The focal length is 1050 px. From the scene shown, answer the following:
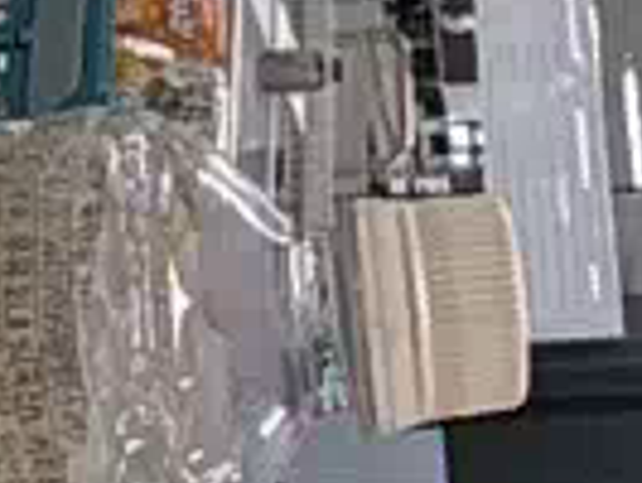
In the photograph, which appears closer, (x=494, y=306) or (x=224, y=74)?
(x=494, y=306)

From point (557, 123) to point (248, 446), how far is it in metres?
1.583

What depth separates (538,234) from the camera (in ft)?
5.221

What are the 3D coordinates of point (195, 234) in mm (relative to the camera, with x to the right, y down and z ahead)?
(-16, -1, 135)

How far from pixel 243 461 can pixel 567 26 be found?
5.523ft

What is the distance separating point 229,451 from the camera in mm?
138

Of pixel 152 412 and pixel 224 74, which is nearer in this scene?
pixel 152 412

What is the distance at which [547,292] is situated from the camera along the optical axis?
1552 mm

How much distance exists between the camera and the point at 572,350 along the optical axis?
1499 mm

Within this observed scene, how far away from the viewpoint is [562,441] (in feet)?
4.874

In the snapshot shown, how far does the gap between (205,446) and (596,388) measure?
4.543 feet

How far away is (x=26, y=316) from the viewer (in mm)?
122

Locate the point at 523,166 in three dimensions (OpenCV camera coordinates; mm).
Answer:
(318, -114, 1642)

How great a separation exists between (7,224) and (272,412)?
1.69 inches

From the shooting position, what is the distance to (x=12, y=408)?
0.122 metres

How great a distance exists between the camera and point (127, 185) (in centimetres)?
12.9

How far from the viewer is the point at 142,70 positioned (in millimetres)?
1759

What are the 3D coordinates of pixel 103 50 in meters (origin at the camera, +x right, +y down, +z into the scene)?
(-0.116, -0.101, 0.592)

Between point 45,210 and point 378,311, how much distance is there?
0.044 metres

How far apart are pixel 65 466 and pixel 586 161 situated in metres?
1.574
